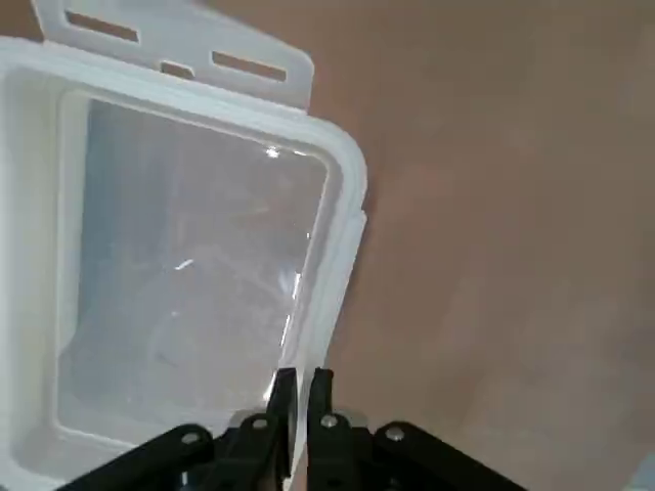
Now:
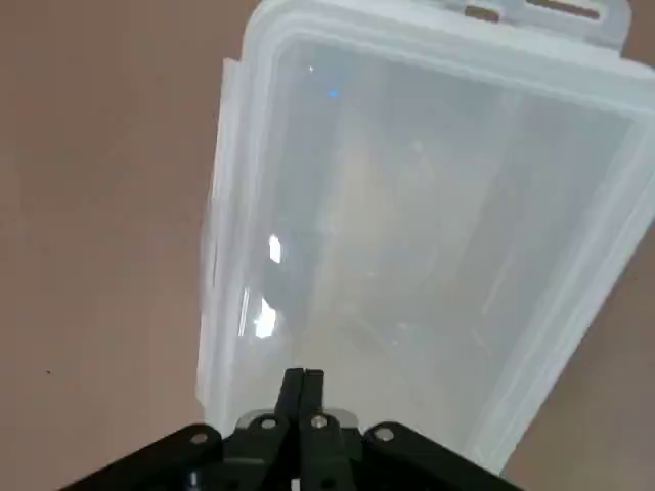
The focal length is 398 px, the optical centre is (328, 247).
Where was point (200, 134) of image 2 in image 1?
out of view
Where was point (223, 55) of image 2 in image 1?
out of view
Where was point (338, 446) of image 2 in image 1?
on the gripper
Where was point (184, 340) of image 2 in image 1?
out of view
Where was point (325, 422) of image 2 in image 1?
on the gripper
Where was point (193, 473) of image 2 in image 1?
on the gripper
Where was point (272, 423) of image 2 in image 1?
on the gripper
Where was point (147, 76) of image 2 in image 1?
out of view
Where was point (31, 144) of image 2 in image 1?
out of view
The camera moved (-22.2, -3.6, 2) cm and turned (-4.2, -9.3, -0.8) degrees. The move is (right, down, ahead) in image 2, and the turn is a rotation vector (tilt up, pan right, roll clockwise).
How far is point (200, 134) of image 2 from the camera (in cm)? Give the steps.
Same point in image 1: out of view, so can't triangulate
Estimated depth ~ 25.8 cm
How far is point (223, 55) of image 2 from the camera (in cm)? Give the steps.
Same point in image 1: out of view, so can't triangulate
Estimated depth ~ 23.8 cm
